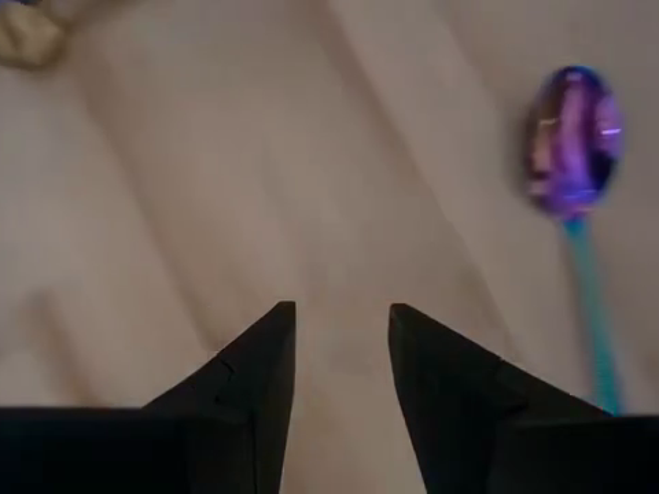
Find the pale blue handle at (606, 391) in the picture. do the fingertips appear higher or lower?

higher

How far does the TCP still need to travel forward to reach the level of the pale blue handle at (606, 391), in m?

about 0.07 m

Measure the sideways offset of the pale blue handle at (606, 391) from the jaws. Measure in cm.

13 cm right

